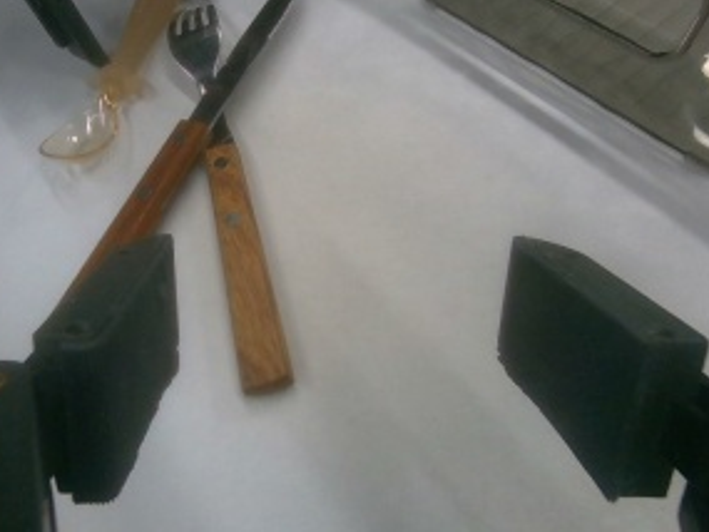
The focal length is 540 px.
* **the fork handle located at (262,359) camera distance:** 16.5 centimetres
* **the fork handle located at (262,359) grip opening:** 1.3 centimetres
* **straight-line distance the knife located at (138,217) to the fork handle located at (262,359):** 7.1 centimetres
